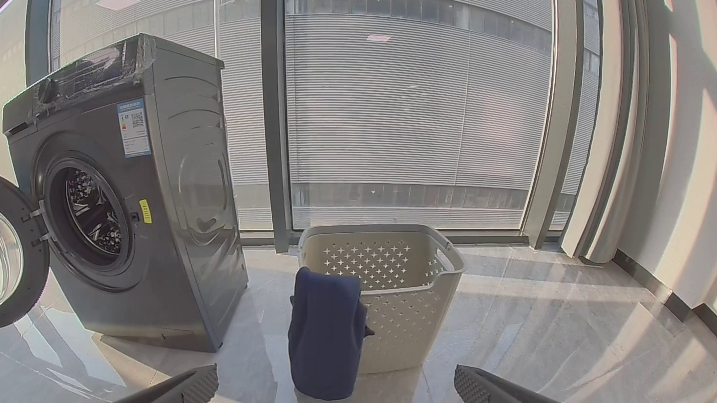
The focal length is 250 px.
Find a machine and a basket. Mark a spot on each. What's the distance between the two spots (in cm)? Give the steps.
Machine: at (120, 200), depth ~ 47.7 cm
Basket: at (409, 268), depth ~ 77.4 cm
Difference across the image ~ 74.6 cm
Depth difference = 77.4 - 47.7 = 29.7 cm
Straight-line distance = sqrt(difference across the image**2 + depth difference**2) = sqrt(74.6**2 + 29.7**2) = 80.3 cm
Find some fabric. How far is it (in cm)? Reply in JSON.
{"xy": [327, 323], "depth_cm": 49.5}
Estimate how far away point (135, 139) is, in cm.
40.7
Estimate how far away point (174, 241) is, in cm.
51.8
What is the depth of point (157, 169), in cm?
44.1
